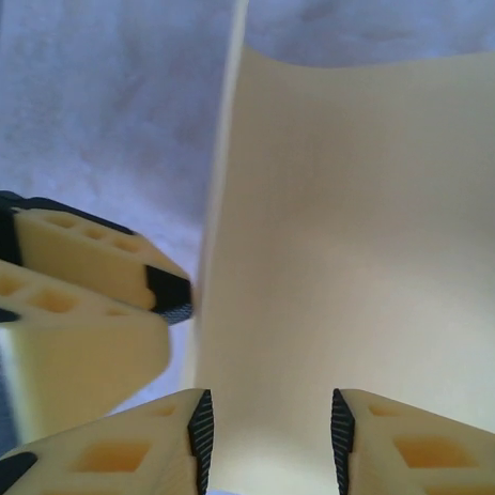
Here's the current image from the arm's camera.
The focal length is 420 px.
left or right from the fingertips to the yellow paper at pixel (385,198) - Right.
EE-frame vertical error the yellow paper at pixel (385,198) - Up by 2.1 cm.
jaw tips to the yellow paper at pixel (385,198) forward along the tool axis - 8.2 cm.
